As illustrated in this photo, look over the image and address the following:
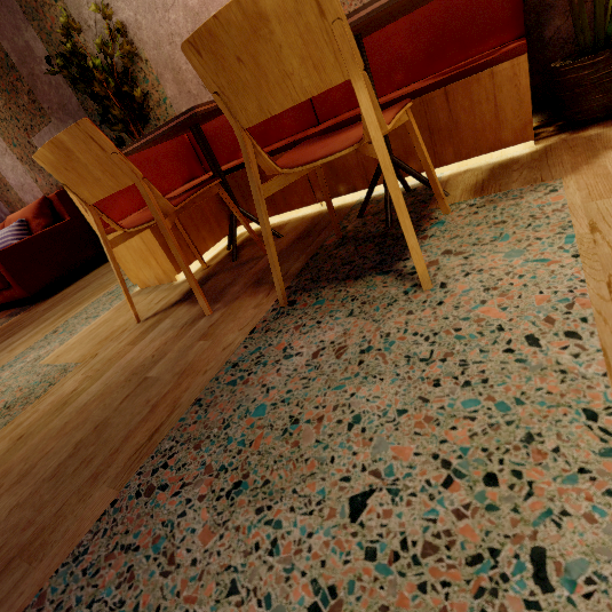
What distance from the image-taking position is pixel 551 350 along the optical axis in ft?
2.44

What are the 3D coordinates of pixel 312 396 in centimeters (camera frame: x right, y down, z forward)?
(2, 23, 91)

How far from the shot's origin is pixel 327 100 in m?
2.44

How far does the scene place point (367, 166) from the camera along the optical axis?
2163 mm

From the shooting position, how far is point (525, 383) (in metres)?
0.70

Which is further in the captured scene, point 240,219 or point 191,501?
point 240,219

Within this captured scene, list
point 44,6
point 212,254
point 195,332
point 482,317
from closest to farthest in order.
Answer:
point 482,317 → point 195,332 → point 212,254 → point 44,6

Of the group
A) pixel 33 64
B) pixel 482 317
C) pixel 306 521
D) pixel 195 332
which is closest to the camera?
pixel 306 521

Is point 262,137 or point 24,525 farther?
point 262,137

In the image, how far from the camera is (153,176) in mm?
2716

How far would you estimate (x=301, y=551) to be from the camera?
0.59 metres

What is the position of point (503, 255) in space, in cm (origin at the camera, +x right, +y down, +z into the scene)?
(60, -15, 111)

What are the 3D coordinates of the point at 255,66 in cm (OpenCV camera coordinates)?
(-13, -63, 100)

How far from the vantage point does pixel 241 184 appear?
8.49 feet

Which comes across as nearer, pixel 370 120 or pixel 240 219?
pixel 370 120

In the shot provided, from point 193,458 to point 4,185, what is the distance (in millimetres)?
5504

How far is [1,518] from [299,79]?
4.75 feet

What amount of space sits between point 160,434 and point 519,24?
8.02 ft

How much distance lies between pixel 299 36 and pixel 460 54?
1.56 metres

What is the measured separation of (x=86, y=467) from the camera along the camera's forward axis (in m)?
1.03

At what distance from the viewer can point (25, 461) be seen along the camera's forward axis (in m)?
1.19

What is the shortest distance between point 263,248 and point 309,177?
24.9 inches

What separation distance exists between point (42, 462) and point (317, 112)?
2430mm
